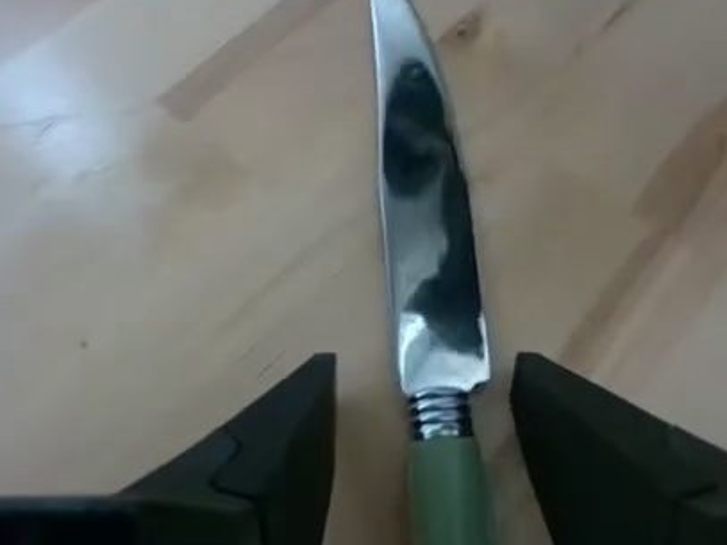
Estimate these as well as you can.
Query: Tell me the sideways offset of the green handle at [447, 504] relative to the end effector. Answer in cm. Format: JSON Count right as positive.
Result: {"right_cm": 0.1}
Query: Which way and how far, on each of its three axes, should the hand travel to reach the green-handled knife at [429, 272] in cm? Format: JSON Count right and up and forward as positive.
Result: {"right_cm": 0.0, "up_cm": 2.0, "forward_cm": 0.5}
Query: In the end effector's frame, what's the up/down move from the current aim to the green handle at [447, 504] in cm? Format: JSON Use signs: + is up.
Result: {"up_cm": -0.9}
